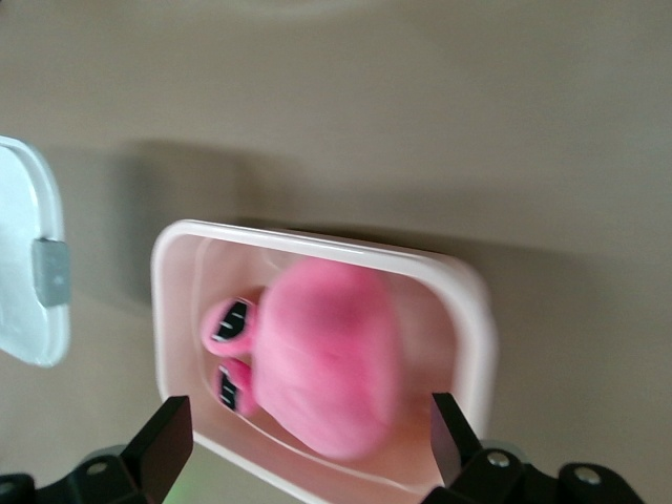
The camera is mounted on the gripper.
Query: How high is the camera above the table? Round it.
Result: The lens's height over the table is 39 centimeters.
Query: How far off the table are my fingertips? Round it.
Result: The tool tip's height over the table is 27 centimeters.
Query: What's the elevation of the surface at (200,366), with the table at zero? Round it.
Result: The surface at (200,366) is 10 centimeters above the table.
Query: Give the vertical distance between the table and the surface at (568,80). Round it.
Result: Relative to the table, the height of the surface at (568,80) is 0 centimeters.
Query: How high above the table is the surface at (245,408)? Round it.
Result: The surface at (245,408) is 11 centimeters above the table.
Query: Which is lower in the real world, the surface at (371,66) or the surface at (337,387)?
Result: Of the surface at (371,66) and the surface at (337,387), the surface at (371,66) is lower.
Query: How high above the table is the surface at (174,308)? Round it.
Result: The surface at (174,308) is 12 centimeters above the table.
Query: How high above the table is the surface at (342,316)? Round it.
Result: Measured up from the table, the surface at (342,316) is at 11 centimeters.
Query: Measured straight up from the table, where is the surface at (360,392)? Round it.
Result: The surface at (360,392) is 12 centimeters above the table.
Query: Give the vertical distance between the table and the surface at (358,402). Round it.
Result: The surface at (358,402) is 12 centimeters above the table.
